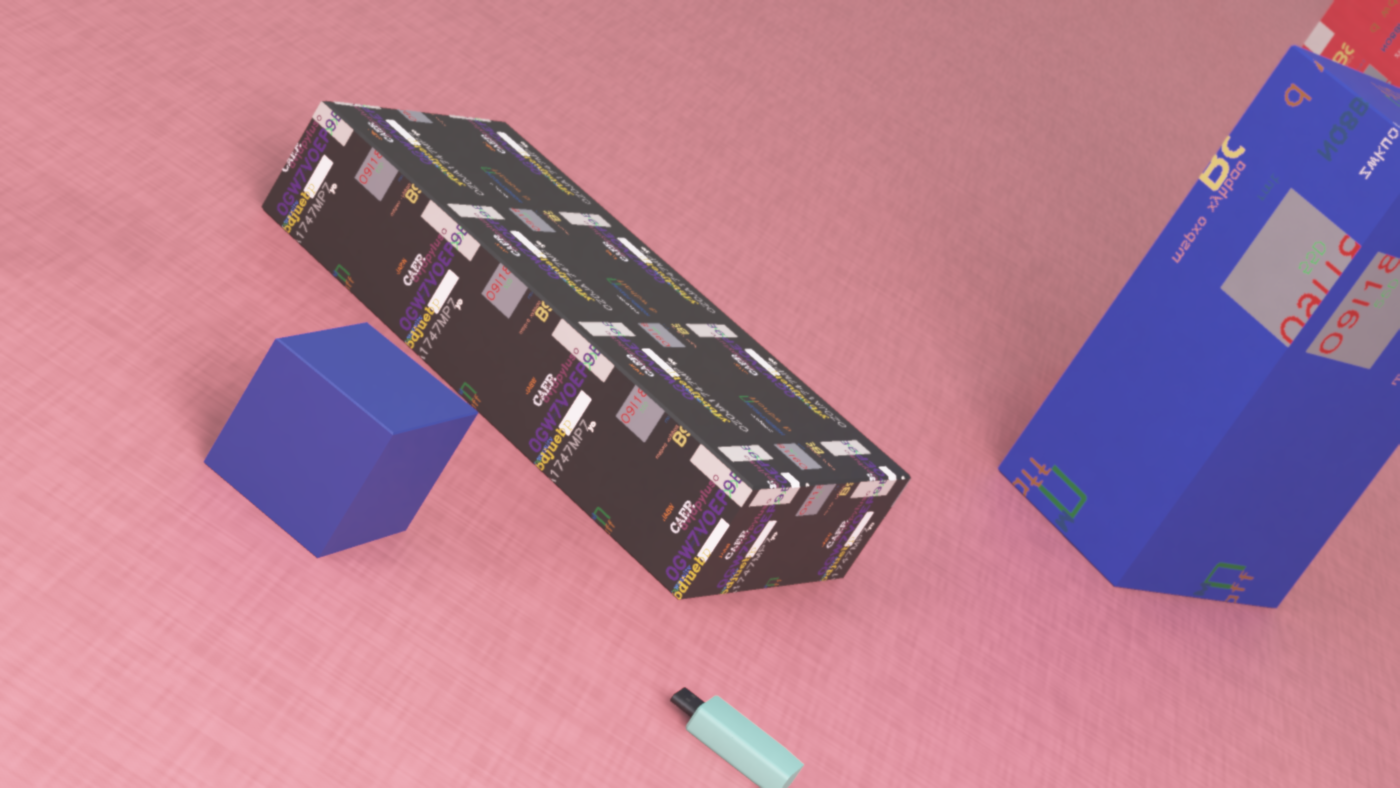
estimated 3D distance, the block seen at (339, 437) to the box seen at (585, 350): 121 mm
estimated 3D distance, the plug seen at (738, 740) to pixel (424, 395): 108 mm
estimated 3D distance, pixel (942, 725) to pixel (1148, 526): 187 mm
estimated 3D distance, pixel (201, 491) to pixel (104, 173): 153 mm
